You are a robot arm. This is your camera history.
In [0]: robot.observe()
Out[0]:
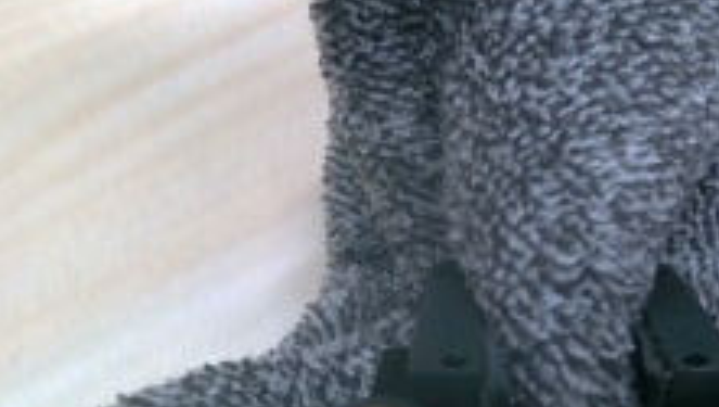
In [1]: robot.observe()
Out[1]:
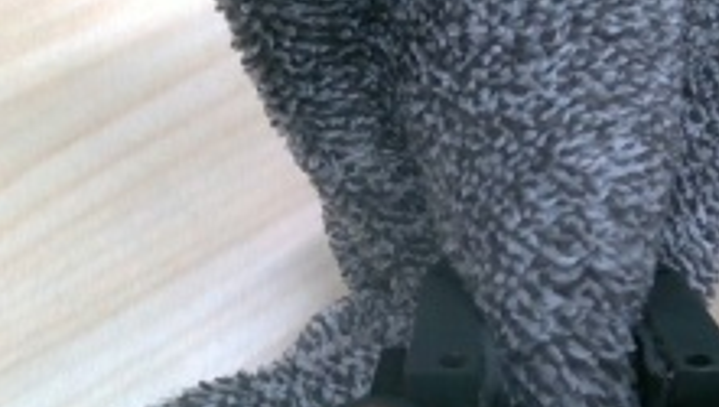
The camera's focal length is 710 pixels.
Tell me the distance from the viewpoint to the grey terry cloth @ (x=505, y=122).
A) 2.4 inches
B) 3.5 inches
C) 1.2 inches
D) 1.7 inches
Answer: B
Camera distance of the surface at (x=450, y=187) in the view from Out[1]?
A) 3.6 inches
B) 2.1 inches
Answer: A
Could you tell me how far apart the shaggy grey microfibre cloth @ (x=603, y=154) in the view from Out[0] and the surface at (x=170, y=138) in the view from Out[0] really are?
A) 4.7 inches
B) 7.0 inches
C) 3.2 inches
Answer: A
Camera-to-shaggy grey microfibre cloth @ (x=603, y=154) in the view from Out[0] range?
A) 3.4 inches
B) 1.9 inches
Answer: A
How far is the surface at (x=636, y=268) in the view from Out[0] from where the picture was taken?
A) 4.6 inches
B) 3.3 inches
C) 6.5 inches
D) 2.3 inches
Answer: B
